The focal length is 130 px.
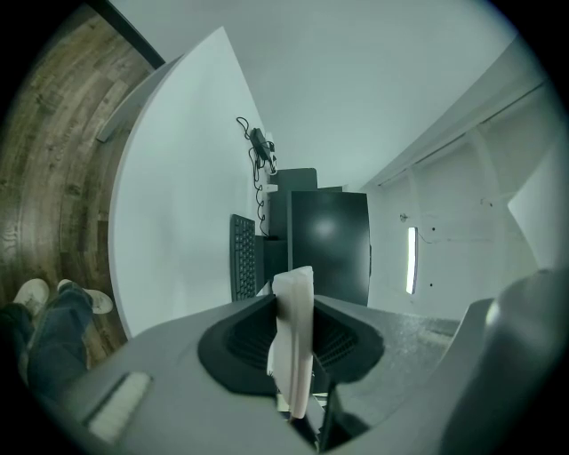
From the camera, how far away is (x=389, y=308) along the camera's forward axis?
2284 mm

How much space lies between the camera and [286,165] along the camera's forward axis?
188.7cm

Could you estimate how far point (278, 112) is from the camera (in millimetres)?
977

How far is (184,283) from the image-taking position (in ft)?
0.507

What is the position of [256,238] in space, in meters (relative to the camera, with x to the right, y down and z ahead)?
(-0.101, 0.039, 0.457)

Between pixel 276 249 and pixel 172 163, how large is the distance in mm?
436

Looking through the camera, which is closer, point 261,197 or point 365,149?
point 261,197

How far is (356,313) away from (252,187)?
17.33 inches

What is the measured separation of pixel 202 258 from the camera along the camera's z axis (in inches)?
7.77

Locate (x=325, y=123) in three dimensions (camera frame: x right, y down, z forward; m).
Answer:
(0.403, -1.037, 1.117)

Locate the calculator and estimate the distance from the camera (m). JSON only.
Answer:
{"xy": [293, 343], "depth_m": 0.086}

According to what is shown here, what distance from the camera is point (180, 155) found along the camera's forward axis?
145 mm

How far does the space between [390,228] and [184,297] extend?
11.686ft

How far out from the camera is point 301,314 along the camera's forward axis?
0.090 m

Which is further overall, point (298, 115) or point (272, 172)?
point (298, 115)

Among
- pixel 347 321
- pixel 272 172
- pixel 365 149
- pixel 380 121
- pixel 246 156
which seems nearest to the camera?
pixel 347 321

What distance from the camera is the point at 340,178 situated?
7.791 feet

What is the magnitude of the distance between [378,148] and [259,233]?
199.4 centimetres
